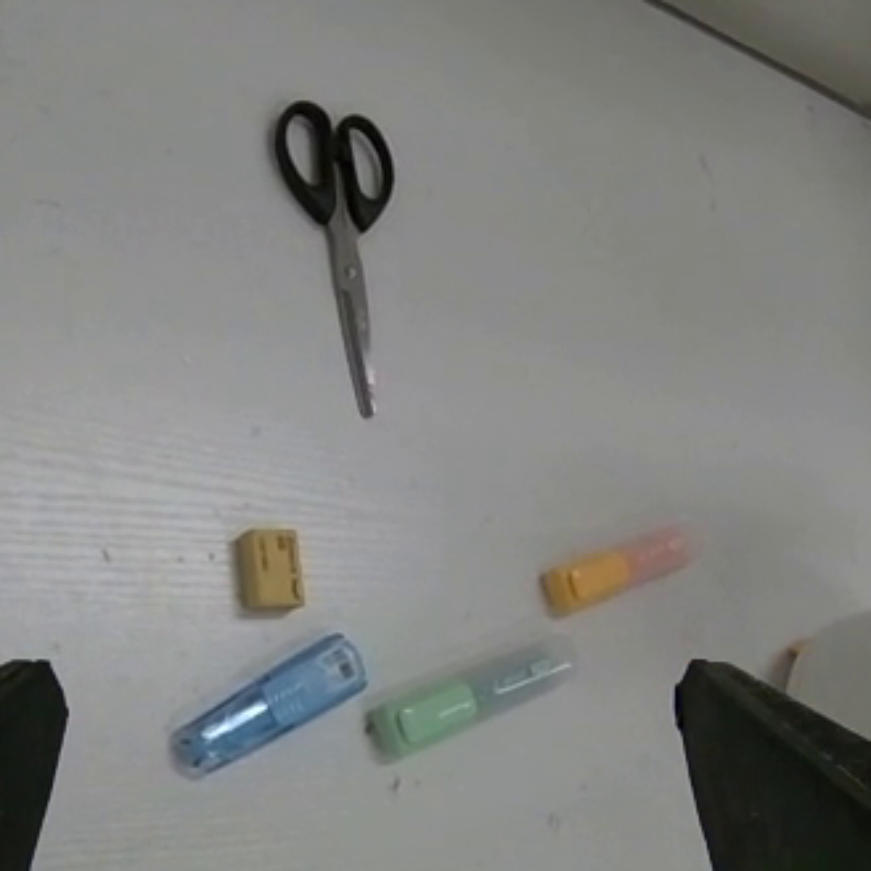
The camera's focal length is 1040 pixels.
1. How deep is the blue marker at pixel [324, 673] relative to the fingertips, in the gripper's pointing direction (centimetres)?
approx. 14.9 cm
2. Which side would I find the pale green marker at pixel [459, 700] on relative to my fingers, left or right?
right
3. How far in front of the end effector tip, along its axis, is the pale green marker at pixel [459, 700] (centimetres)?
approx. 15.8 cm
